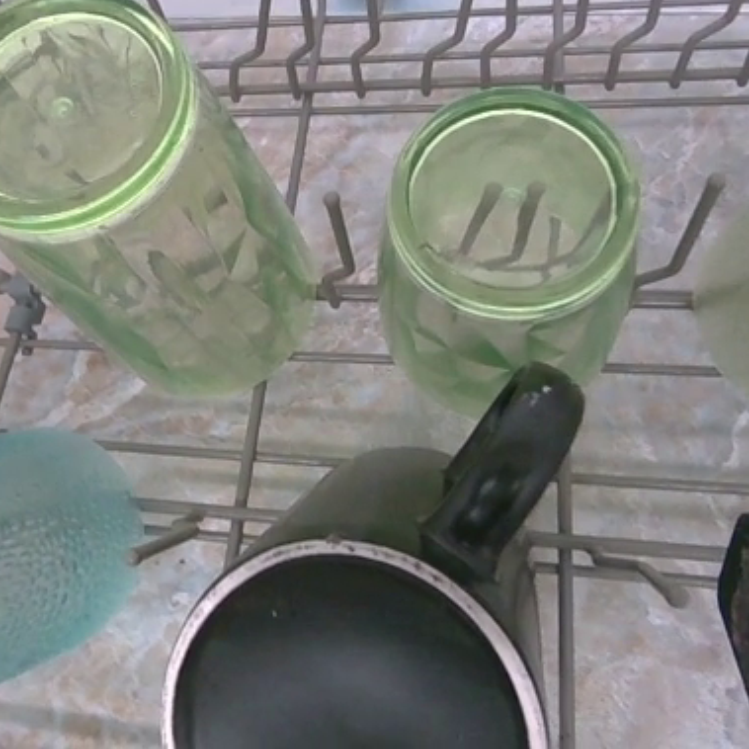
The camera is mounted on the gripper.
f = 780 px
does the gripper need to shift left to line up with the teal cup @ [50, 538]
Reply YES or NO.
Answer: YES.
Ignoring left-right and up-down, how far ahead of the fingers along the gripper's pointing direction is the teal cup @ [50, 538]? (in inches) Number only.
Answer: 3.6
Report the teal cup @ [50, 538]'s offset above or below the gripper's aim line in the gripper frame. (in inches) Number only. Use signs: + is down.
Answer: 3.4
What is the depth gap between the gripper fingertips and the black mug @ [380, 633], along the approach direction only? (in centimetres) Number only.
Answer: 3.8
